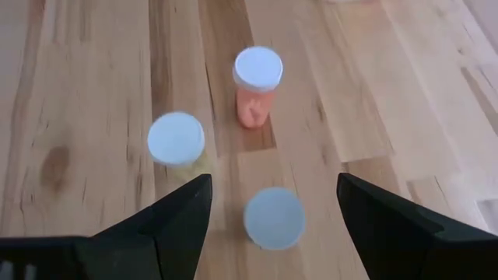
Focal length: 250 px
- Please estimate how far the orange bottle at (255, 88) lies ahead of the gripper tips along its pointing axis. (Unit: millimetres)
- Around 36 mm
- Please estimate how far the yellowish bottle at (178, 145) lies ahead of the gripper tips along its pointing axis. (Unit: millimetres)
- Around 11 mm
- sideways offset the orange bottle at (255, 88) vs gripper
(Unit: millimetres)
- Left: 11 mm
- If I want the fingers aimed exactly at the yellowish bottle at (178, 145), how do I shift them without going forward? (Unit: millimetres)
- Left: 46 mm and up: 13 mm
